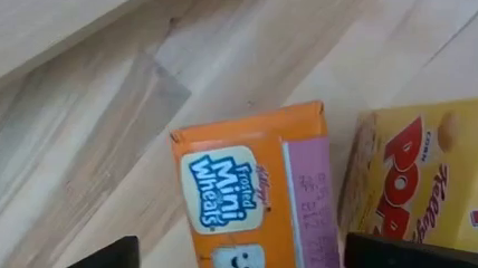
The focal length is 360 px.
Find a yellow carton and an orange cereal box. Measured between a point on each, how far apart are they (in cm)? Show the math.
Yellow carton: at (451, 183), depth: about 10.2 cm
Orange cereal box: at (252, 161), depth: about 9.5 cm
Gap across the image: about 5.8 cm
Depth gap = 10.2 - 9.5 = 0.7 cm
Total distance = sqrt(gap across the image^2 + depth gap^2) = sqrt(5.8^2 + 0.7^2) = 5.8 cm
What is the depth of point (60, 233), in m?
0.24
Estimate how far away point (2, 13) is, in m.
0.17
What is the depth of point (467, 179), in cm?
9.6
